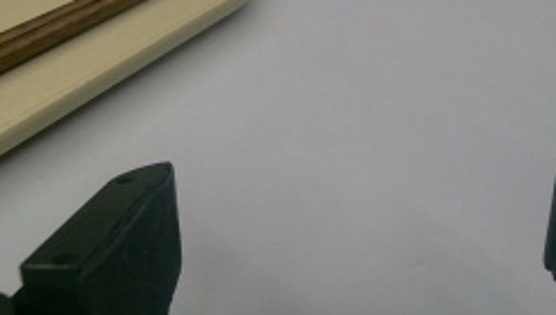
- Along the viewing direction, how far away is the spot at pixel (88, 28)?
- It's 19.0 cm away.
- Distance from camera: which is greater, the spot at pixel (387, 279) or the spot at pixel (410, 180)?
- The spot at pixel (410, 180) is more distant.
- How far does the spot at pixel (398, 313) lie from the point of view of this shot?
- The depth is 13.8 cm.
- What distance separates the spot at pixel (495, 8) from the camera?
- Maybe 24.7 cm.
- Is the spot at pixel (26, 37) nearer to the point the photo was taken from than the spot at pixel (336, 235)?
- No.
